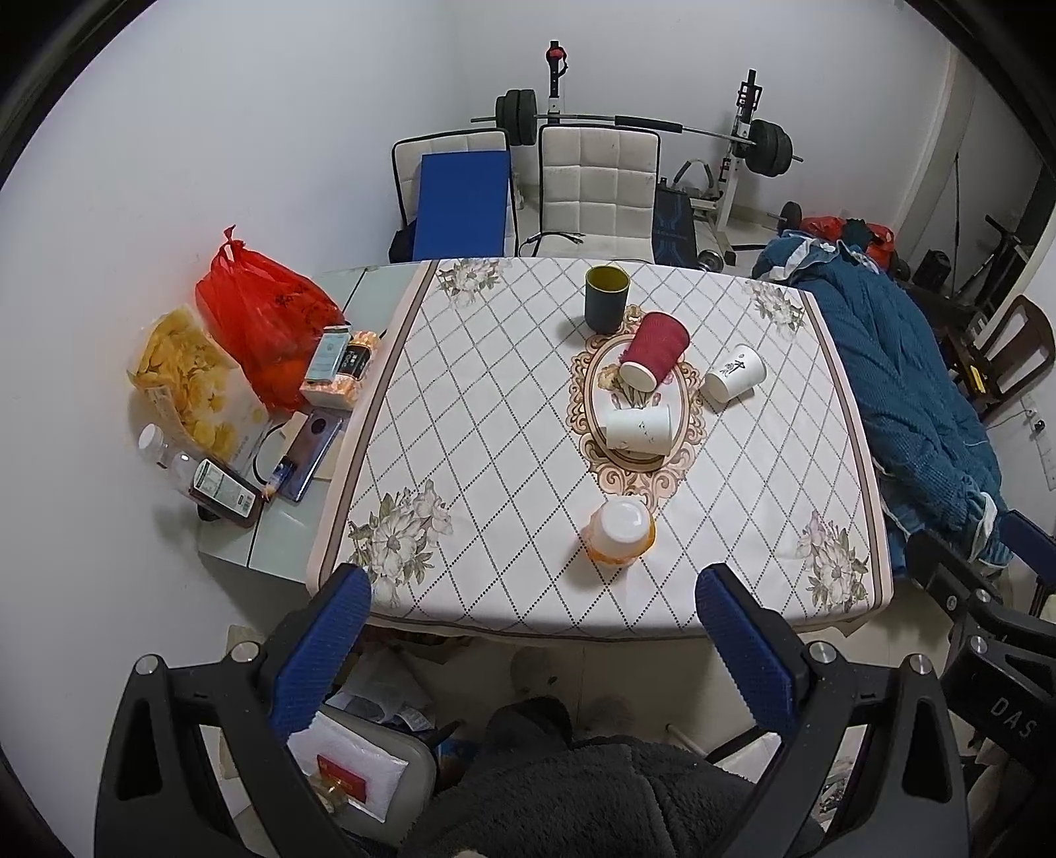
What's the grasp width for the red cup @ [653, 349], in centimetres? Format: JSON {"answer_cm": 7.6}
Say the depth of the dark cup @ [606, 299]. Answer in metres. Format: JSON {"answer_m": 0.589}
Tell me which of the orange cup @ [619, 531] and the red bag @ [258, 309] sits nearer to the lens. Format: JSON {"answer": "orange cup"}
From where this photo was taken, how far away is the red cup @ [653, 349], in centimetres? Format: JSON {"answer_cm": 56.5}
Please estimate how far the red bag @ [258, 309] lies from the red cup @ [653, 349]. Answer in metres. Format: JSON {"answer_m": 0.632}
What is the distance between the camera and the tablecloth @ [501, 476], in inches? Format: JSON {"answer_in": 21.8}
